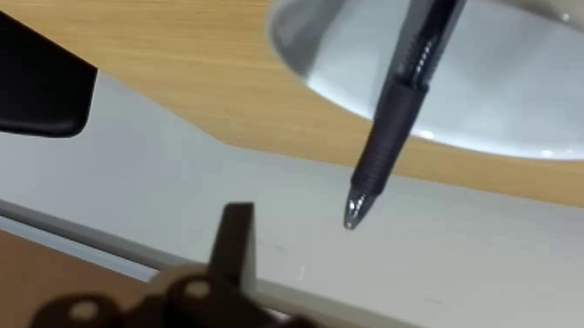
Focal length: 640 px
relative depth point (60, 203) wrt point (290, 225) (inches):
8.9
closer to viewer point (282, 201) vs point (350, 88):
point (350, 88)
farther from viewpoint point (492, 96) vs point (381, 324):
point (381, 324)
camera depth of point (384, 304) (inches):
27.4
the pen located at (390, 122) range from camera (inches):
7.0
